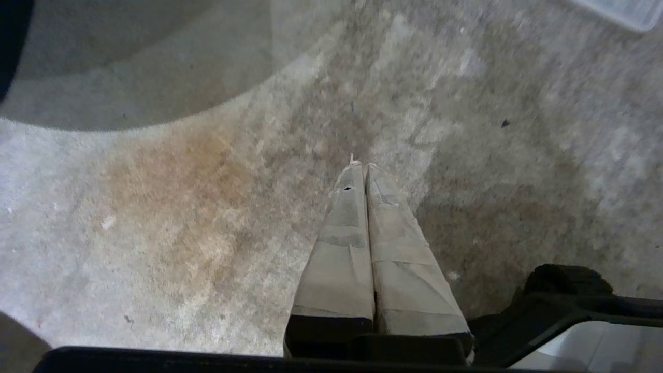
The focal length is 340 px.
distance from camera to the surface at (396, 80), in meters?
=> 0.542 m
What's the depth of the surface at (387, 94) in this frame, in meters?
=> 0.543 m
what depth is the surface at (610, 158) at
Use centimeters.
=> 53.6 cm
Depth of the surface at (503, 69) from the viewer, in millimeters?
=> 535 mm
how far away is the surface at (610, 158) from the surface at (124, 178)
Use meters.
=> 0.810 m
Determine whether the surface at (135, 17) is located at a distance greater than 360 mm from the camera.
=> yes
